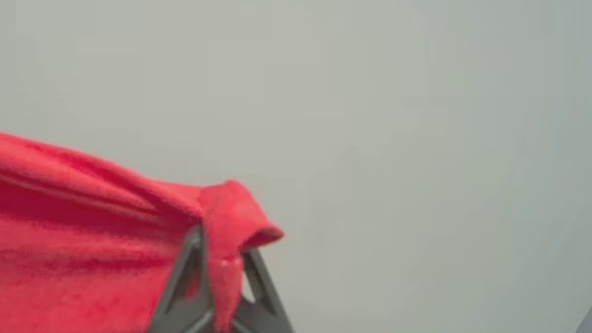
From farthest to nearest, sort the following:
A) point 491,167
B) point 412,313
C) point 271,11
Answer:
point 412,313 → point 491,167 → point 271,11

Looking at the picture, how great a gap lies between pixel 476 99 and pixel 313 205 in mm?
168

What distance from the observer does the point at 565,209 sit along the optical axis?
493 millimetres

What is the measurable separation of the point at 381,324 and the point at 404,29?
31.2 cm

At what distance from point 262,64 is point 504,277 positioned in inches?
12.84

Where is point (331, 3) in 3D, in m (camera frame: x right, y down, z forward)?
(0.027, -0.132, 0.408)

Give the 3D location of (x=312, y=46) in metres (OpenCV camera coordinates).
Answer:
(0.012, -0.101, 0.420)

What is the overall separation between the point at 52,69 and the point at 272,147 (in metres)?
0.220

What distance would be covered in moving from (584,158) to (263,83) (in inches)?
11.45

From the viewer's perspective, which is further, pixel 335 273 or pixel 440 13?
pixel 335 273

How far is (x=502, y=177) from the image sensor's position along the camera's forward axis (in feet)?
1.559

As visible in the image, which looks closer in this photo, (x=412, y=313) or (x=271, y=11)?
(x=271, y=11)

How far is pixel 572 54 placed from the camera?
434 millimetres

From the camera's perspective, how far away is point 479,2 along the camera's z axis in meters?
0.413

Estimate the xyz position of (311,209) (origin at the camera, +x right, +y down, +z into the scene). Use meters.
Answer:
(0.014, 0.042, 0.483)

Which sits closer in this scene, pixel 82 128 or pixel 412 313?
pixel 82 128

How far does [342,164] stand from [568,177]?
0.200 metres

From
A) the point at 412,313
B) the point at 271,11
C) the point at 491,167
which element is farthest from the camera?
the point at 412,313

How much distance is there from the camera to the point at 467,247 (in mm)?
506

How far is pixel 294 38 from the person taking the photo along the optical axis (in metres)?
0.417

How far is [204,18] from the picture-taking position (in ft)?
1.341

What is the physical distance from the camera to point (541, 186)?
48.2 centimetres

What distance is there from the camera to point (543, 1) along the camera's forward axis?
1.366ft
